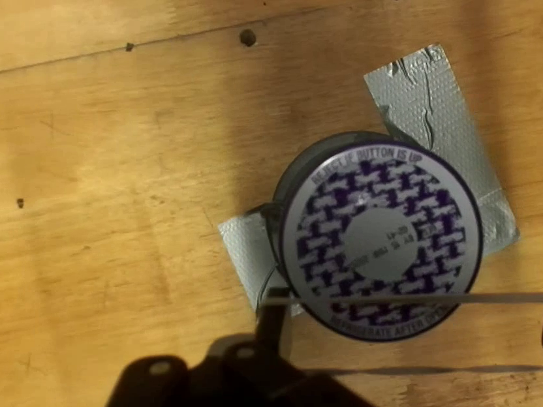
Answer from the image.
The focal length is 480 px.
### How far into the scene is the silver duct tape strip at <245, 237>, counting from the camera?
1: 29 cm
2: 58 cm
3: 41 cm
1

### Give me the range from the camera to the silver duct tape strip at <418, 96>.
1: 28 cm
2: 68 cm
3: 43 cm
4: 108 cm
1

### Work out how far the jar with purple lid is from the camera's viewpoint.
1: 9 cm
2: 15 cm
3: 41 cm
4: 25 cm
2

